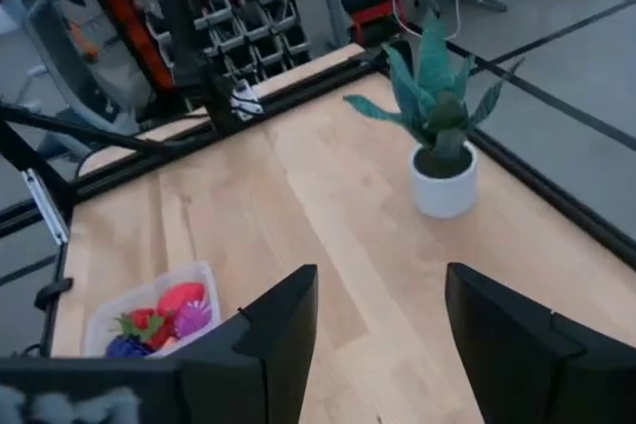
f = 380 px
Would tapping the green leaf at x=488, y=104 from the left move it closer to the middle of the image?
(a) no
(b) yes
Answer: a
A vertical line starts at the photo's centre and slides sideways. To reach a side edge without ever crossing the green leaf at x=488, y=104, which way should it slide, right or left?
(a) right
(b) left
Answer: b
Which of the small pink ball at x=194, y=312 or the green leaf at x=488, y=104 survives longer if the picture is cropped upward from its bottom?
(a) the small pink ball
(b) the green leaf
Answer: b
